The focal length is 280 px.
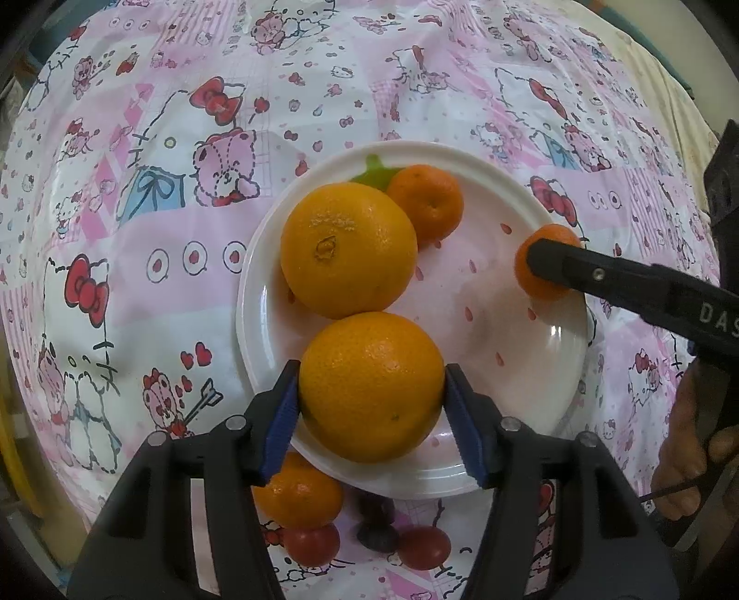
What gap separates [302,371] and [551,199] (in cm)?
20.4

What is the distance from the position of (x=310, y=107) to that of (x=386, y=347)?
160mm

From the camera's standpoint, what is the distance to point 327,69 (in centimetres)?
15.8

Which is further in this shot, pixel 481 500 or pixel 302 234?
pixel 481 500

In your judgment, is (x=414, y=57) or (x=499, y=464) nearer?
(x=499, y=464)

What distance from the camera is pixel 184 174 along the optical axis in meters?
0.13

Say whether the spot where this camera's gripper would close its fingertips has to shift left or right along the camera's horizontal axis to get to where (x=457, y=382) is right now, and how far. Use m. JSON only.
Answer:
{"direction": "right", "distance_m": 0.031}

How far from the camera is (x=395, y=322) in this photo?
0.345 feet

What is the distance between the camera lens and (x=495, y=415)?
0.08 meters

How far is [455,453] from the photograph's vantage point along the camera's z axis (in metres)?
0.13

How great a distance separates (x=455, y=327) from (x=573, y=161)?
0.672ft

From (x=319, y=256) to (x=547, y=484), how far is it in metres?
0.20

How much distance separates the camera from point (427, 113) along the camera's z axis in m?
0.18

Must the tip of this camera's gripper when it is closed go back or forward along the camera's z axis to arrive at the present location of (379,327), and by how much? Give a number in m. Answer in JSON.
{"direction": "back", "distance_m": 0.029}

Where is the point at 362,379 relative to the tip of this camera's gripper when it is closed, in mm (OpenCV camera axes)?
(-3, -7, -39)

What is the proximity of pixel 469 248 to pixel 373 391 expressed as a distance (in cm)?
11.8

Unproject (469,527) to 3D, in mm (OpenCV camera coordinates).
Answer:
(62, 147, 128)

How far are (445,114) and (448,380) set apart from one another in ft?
0.63

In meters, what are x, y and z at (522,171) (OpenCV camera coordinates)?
(0.115, -0.095, 0.180)

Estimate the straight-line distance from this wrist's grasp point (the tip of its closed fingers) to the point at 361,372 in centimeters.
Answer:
4.0

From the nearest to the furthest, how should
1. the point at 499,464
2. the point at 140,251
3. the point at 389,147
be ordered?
the point at 499,464 < the point at 140,251 < the point at 389,147

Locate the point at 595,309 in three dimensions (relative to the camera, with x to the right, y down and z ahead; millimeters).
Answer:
(177, 11, 174)

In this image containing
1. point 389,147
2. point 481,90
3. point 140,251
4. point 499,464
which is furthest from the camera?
point 481,90

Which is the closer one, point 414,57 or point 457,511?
point 457,511

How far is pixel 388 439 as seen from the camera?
92 mm

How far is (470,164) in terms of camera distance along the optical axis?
0.16 metres

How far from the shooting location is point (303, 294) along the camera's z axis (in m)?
0.12
